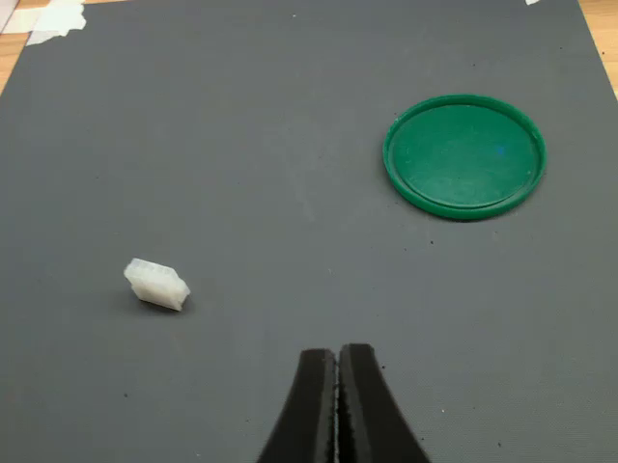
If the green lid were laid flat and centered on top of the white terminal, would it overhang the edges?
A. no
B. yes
B.
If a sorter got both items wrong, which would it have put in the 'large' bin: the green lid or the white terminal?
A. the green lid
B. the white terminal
B.
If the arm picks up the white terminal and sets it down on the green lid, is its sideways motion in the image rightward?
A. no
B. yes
B.
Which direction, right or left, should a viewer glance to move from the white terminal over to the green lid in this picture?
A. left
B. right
B.
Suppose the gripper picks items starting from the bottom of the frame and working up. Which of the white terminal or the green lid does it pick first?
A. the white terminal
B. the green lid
A.
